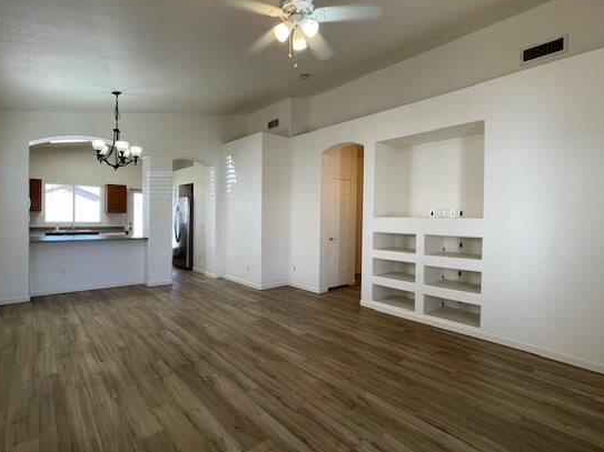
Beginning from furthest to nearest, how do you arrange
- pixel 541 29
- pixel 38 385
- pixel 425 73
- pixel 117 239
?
pixel 117 239, pixel 425 73, pixel 541 29, pixel 38 385

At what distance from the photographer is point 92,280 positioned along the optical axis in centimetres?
597

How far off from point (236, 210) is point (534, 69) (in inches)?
199

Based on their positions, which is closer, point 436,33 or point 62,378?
point 62,378

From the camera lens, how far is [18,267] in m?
5.04

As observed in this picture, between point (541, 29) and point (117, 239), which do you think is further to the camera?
point (117, 239)

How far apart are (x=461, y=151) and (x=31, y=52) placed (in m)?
5.15

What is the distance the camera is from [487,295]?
3.81 m

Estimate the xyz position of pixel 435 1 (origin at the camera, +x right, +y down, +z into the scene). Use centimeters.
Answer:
(132, -223, 332)

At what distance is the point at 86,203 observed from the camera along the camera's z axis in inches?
346

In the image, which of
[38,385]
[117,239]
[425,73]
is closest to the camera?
[38,385]

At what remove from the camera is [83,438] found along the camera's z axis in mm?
2046

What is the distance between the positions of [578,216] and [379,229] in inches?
87.5

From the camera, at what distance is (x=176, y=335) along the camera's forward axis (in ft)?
12.4

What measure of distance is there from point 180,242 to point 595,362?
778 cm

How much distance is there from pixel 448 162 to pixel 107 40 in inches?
172

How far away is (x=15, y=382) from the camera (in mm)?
2692

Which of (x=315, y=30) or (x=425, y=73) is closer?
(x=315, y=30)

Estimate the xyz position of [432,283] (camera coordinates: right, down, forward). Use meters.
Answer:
(1.69, 0.75, 4.44)

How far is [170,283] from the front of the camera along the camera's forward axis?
6.46 metres

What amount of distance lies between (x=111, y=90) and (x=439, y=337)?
542cm

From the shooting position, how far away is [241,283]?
650cm

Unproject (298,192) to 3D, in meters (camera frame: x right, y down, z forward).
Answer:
(-0.07, -0.63, 6.27)
